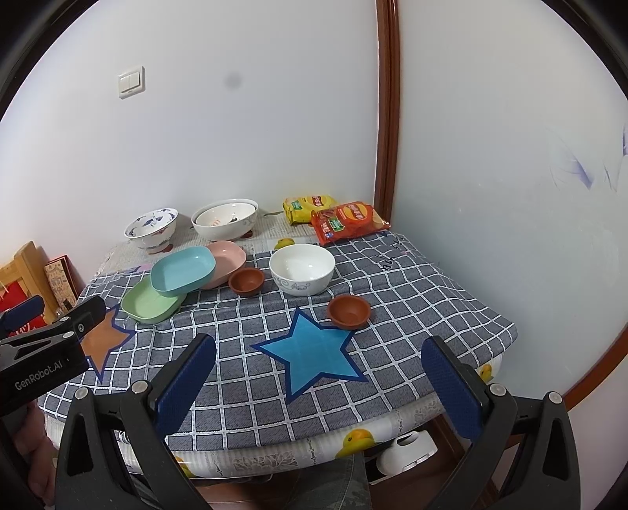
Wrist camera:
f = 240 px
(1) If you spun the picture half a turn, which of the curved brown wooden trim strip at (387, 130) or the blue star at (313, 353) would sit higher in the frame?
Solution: the blue star
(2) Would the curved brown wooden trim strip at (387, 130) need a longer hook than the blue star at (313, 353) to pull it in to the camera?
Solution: yes
